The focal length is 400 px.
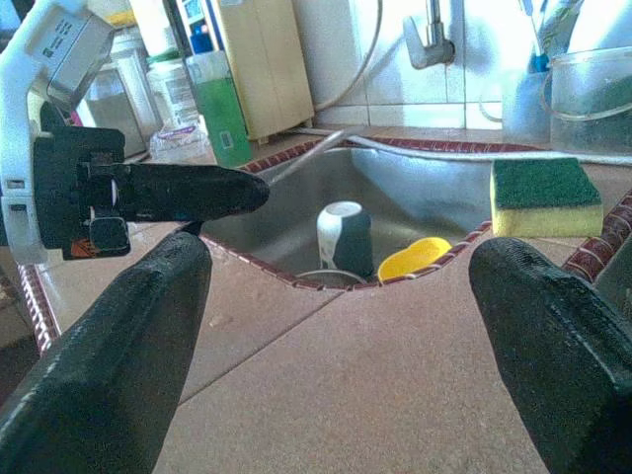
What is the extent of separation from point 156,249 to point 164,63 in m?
0.923

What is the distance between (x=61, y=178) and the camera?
0.175 m

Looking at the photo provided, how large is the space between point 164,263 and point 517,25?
54.8 centimetres

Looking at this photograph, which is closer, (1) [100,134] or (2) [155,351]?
(2) [155,351]

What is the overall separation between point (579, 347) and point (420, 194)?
1.760 feet

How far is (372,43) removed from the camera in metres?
0.645

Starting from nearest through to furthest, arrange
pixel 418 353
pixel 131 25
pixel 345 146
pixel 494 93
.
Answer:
pixel 418 353 → pixel 494 93 → pixel 345 146 → pixel 131 25

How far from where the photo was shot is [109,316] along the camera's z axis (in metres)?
0.064

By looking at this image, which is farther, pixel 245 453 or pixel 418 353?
pixel 418 353

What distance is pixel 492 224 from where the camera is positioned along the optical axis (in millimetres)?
316

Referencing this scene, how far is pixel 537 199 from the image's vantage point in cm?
28.3

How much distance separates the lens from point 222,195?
0.217 meters

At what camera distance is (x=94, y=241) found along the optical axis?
7.19 inches

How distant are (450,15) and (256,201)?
46.5cm

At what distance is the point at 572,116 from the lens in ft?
1.210

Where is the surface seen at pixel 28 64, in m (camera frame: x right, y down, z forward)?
(-0.119, -0.068, 0.165)

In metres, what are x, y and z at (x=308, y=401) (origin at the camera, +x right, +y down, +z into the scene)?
(-0.004, 0.084, 0.194)

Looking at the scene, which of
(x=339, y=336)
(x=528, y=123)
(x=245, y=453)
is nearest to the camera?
(x=245, y=453)

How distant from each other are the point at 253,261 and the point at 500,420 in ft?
0.736

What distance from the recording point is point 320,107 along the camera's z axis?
789mm

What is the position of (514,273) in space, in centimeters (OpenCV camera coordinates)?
(4.0, 0.9, 8.0)

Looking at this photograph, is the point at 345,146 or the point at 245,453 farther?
the point at 345,146

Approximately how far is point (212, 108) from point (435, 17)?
341 millimetres
